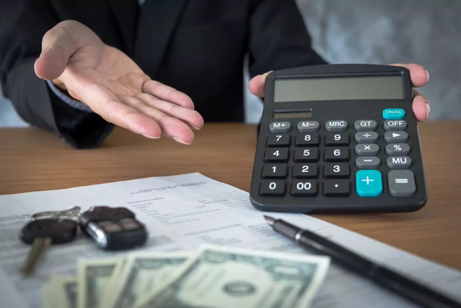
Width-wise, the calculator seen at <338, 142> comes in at five inches.
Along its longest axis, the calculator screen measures four inches.
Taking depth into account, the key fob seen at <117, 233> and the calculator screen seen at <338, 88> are nine inches apart.
